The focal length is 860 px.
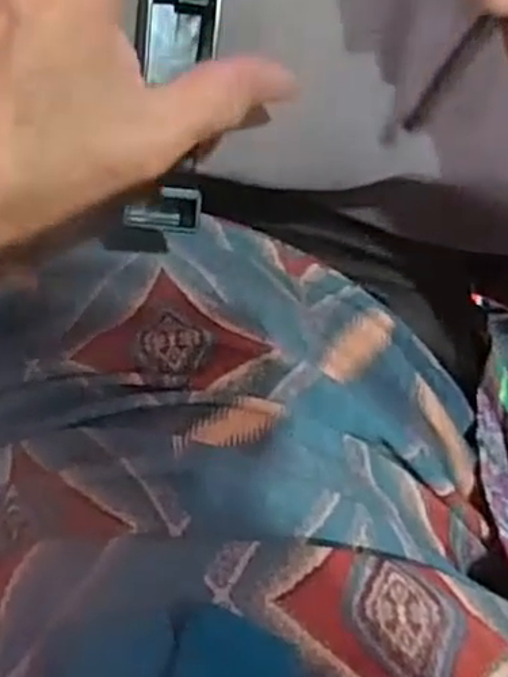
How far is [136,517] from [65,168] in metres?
0.100

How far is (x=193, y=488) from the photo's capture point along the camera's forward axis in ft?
0.831

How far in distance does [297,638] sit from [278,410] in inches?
3.17

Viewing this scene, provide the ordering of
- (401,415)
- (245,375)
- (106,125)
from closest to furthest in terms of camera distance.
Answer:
(106,125) → (245,375) → (401,415)

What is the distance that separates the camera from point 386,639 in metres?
0.226

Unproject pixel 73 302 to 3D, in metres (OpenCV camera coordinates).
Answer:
(-0.065, -0.013, 0.302)

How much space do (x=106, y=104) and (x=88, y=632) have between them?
131 mm

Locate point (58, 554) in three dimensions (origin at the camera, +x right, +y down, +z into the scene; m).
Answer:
(-0.050, 0.054, 0.220)

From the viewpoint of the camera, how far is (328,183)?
316mm

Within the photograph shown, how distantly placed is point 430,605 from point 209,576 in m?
0.056

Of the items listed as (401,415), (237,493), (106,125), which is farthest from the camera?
(401,415)

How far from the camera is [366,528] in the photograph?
26.5cm

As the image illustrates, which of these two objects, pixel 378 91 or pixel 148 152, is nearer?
pixel 148 152

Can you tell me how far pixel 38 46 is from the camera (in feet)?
0.686

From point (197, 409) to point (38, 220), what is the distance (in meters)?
0.084

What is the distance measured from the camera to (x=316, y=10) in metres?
0.295

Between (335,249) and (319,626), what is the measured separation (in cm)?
22.1

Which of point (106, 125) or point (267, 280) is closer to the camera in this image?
point (106, 125)

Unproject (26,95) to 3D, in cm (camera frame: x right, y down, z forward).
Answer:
(-5.9, -6.4, 21.3)

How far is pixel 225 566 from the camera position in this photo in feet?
0.745

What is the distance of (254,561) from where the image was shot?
0.230 meters

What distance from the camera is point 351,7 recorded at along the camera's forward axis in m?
0.296

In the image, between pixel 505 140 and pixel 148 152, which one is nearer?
pixel 148 152
